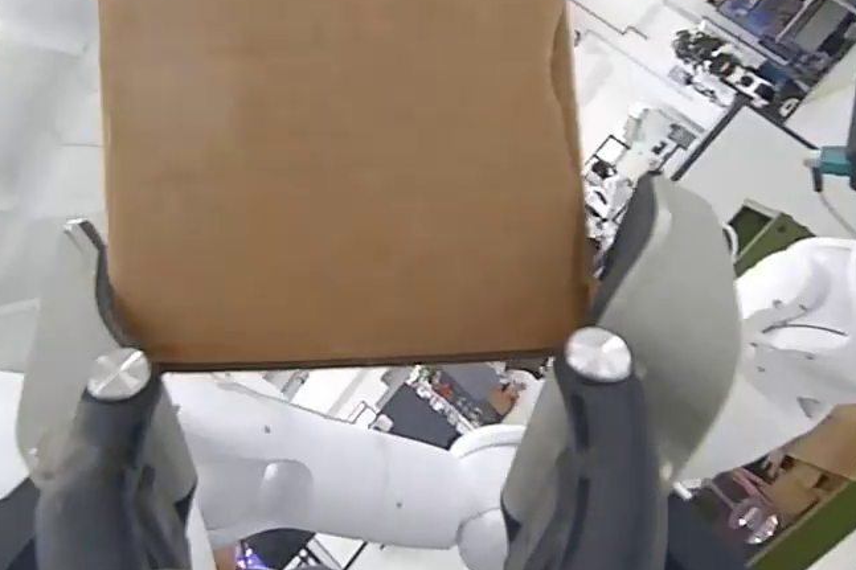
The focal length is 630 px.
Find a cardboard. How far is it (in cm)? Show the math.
Location: (344, 163)
Edges: (104, 135), (574, 104)
Size in the image = sqrt((574 - 104)**2 + (135 - 104)**2) = 471 px
Real size ~ 7.8 cm
Depth = focal length * real size / size in the image = 630 * 7.8 / 471 = 10.4 cm
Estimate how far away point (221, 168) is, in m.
0.104
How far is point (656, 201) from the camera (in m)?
0.098
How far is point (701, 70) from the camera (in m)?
5.607
